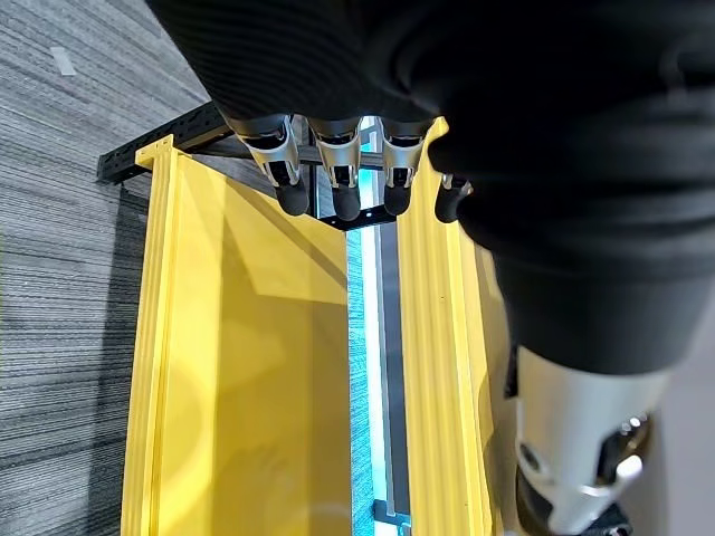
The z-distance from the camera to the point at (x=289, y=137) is 12.0 centimetres.
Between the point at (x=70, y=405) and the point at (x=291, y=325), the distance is 29.7 centimetres.
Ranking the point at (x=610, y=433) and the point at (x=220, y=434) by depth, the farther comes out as the point at (x=220, y=434).
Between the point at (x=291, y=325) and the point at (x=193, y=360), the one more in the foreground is the point at (x=193, y=360).
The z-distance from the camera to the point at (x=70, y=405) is 44.3 centimetres.
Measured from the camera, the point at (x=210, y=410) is 43.6 centimetres away.
